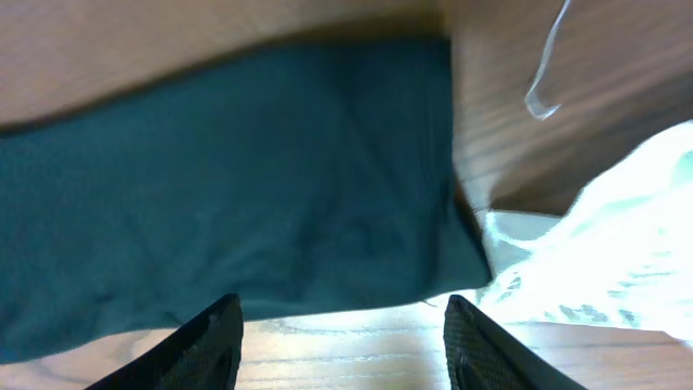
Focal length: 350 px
[request] Hit the leaf-print cloth located at x=606, y=249 sideways toward the farthest side edge of the frame. Which way is that, left or right?
[reply] left
[request] With x increasing rightward, is the step dx from the leaf-print cloth located at x=606, y=249 to the image centre positive?
[reply] no
